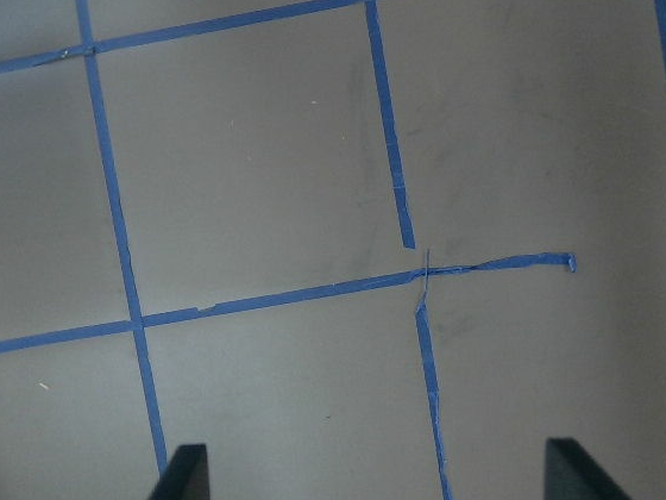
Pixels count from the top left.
### How far is the spot at (592, 62) from the spot at (525, 148)? Give it in centimetres. Leave out the unit.
8.7

### Give me the range from the camera to the spot at (517, 86). Give it in centimetres. Leave out the unit.
45.4

### Give me the range from the camera to the spot at (664, 52). Give it in centimetres. Leave out the unit.
44.8

### What's the distance to the spot at (592, 62) from the camera position? Give it in centimetres. Leave out the unit.
45.1

